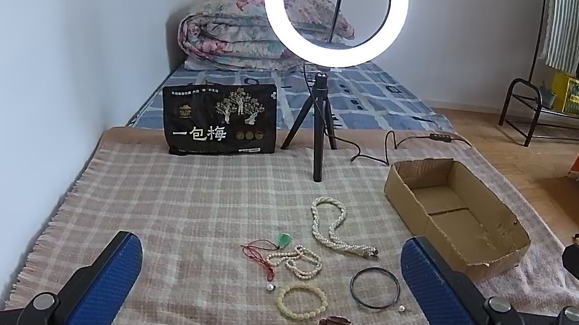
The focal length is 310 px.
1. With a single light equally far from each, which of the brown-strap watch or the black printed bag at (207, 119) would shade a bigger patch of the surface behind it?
The black printed bag
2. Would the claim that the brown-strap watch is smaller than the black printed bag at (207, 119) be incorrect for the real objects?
No
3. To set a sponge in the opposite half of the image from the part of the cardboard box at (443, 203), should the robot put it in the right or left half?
Left
